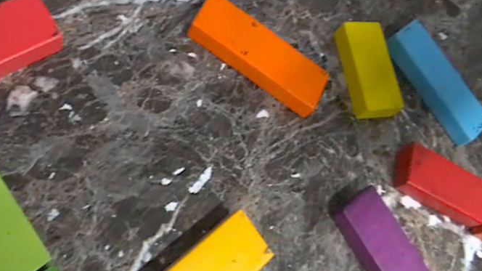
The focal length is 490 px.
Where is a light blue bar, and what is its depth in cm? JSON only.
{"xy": [438, 81], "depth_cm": 34.2}
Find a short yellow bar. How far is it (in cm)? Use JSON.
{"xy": [369, 70], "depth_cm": 32.2}
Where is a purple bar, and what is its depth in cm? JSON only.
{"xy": [380, 243], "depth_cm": 28.3}
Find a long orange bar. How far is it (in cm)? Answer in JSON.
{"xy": [258, 54], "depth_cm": 29.6}
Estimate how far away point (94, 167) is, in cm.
25.5
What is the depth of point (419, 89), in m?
0.347
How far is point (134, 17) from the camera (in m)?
0.291
